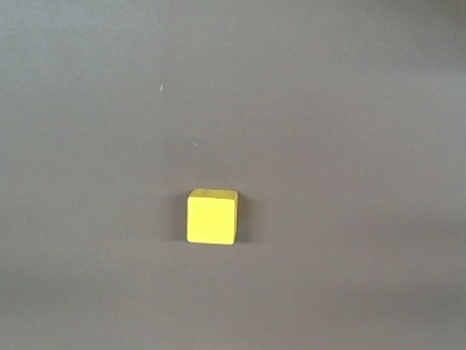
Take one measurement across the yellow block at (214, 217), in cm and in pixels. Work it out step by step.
True size ≈ 5.3 cm
Endpoints: (186, 217), (237, 217)
Size in pixels = 237 − 186 = 51 px
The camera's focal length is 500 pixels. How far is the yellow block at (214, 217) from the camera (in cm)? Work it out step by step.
Distance = focal length × true size ÷ size in pixels = 500 × 5.3 ÷ 51 = 52.0 cm
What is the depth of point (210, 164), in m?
0.55
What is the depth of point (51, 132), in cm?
53.9
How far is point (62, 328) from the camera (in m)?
0.61
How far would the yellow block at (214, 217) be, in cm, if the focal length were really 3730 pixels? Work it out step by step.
Distance = focal length × true size ÷ size in pixels = 3730 × 5.3 ÷ 51 = 387.6 cm
